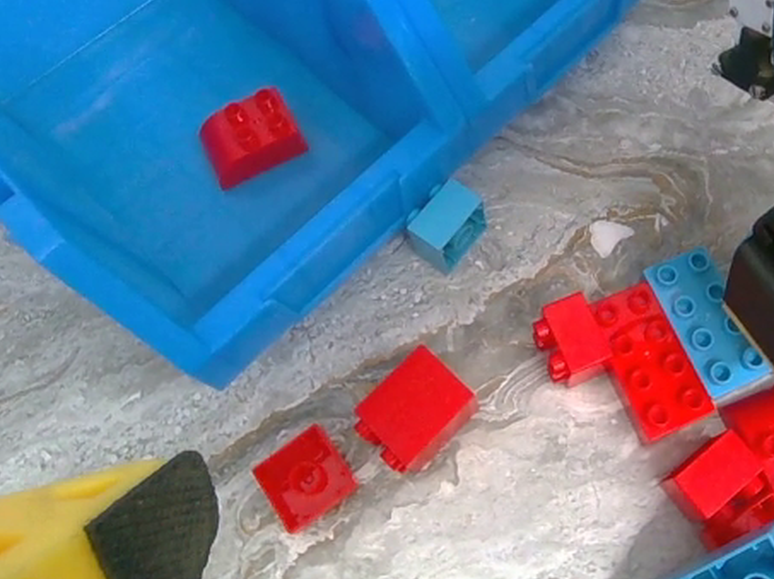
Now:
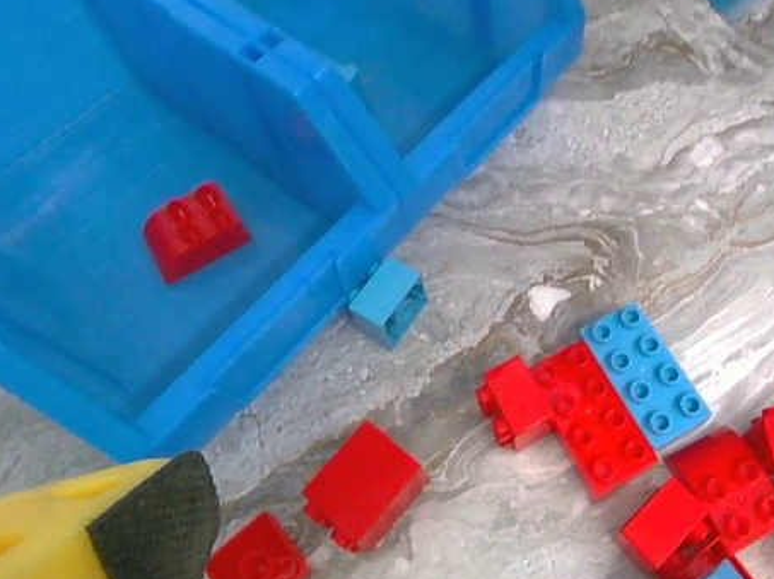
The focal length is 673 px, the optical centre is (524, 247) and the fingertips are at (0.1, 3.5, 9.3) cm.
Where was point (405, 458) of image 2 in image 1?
[456, 385]
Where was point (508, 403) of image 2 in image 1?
[565, 340]
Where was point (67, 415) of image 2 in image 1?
[124, 314]
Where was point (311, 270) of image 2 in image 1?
[372, 187]
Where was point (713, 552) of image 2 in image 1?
[764, 508]
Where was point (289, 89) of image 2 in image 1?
out of view
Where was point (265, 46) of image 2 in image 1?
out of view
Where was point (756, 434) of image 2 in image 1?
out of view
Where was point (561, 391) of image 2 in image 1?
[620, 332]
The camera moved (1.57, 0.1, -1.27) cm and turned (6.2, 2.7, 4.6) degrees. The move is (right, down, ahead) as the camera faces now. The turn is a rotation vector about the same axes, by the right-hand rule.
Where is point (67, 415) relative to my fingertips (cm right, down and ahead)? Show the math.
Same point in image 1: (124, 314)
Lens distortion: too large to triangulate
Estimated depth ~ 23.3 cm
Right of the camera ~ -16.1 cm
Down from the camera ~ 5.9 cm
From the fingertips = (right, down, depth) - fingertips = (-16.1, 5.9, 23.3) - (0.1, 3.5, 9.3) = (-16.2, 2.4, 14.0) cm
Between the fingers? no
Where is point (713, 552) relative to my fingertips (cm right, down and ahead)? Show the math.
Same point in image 1: (764, 508)
Lens distortion: small
Without the rotation = (764, 508) rotated by (-6.2, -2.7, -4.6) degrees = (763, 571)
Shift in x = 763 - 713 = 50 px
Pixels from centre = 763 - 524 = 239 px
Depth = (focal length * move right - pixels from centre * move ahead) / shift = (673 * 1.57 - 239 * (-1.27)) / 50 = (1056.61 - (-303.53)) / 50 = 1360.14 / 50 = 27.2 cm
Right of the camera ~ 7.7 cm
Down from the camera ~ 12.5 cm
From the fingertips = (right, down, depth) - fingertips = (7.7, 12.5, 27.2) - (0.1, 3.5, 9.3) = (7.6, 9.0, 17.9) cm
Between the fingers? no
